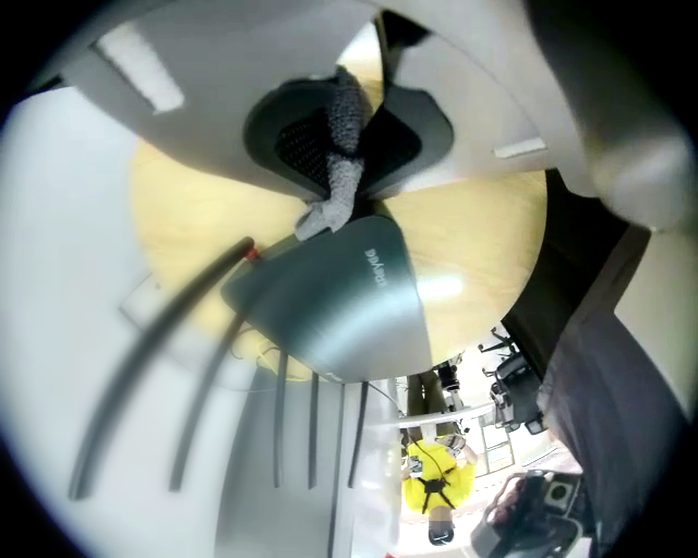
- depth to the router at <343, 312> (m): 0.137
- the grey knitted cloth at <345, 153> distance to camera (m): 0.082
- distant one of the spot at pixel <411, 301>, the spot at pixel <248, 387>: spot at pixel <248, 387>
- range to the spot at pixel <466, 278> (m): 0.160
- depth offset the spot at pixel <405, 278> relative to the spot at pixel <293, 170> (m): 0.048
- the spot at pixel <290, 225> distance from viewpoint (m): 0.134
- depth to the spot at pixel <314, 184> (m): 0.080
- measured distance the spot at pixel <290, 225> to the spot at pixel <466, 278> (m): 0.188
